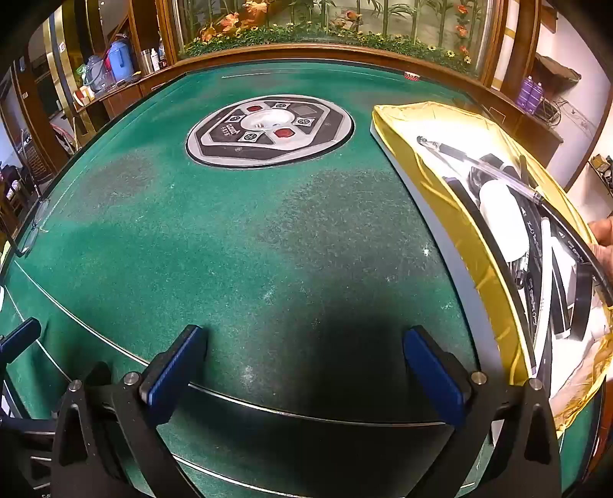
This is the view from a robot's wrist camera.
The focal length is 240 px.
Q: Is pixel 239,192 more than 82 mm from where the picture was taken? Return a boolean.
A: True
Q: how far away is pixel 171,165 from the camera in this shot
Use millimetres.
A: 198 mm.
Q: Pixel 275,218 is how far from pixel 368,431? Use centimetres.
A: 14 cm.
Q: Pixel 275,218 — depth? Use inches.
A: 6 in.
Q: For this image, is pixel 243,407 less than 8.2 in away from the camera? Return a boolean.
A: True
